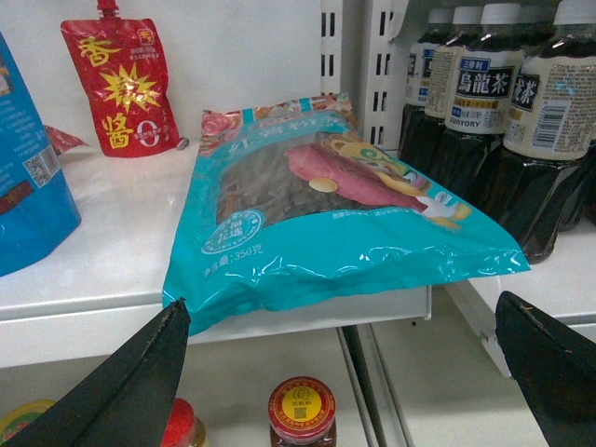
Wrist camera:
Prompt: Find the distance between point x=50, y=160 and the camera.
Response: About 29.1 centimetres

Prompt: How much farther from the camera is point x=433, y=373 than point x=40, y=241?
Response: About 27.5 centimetres

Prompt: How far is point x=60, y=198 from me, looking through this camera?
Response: About 29.2 centimetres

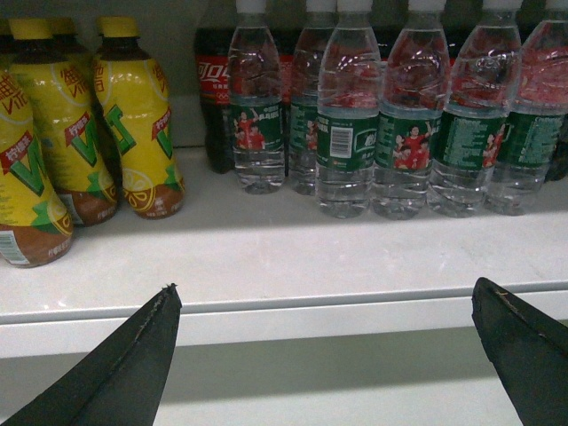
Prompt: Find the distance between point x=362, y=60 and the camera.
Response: About 32.7 centimetres

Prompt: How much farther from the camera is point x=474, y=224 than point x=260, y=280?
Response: About 7.5 centimetres

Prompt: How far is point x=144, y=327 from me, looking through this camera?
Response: About 7.9 centimetres

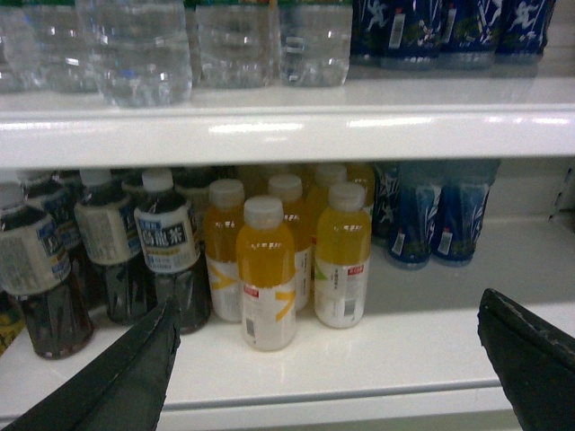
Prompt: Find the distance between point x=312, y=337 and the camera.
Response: About 44.6 centimetres

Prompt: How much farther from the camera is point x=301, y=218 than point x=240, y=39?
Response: About 14.2 centimetres

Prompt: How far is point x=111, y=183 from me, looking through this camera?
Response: About 40.2 centimetres

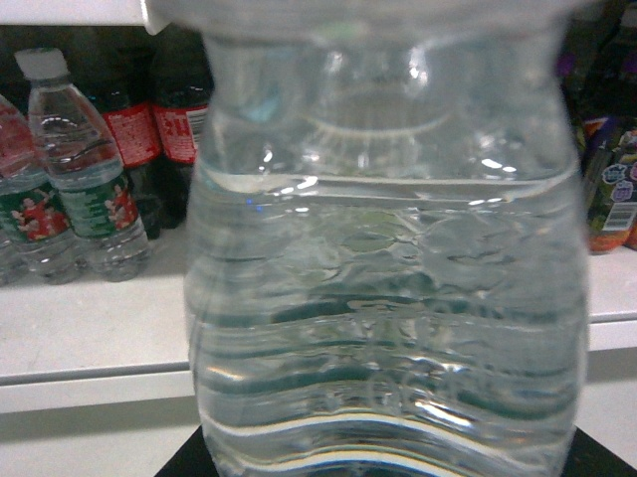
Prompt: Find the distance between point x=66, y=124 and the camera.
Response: About 32.9 centimetres

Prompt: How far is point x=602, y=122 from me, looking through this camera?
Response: About 37.6 centimetres

